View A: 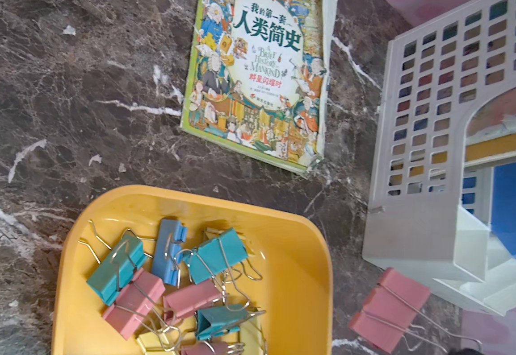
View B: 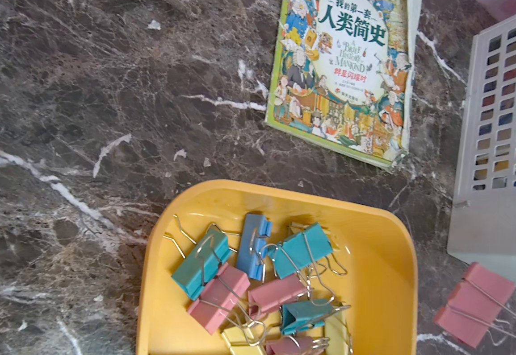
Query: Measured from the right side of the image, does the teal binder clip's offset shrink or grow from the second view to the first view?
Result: Grow.
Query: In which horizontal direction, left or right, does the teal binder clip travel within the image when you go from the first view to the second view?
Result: Right.
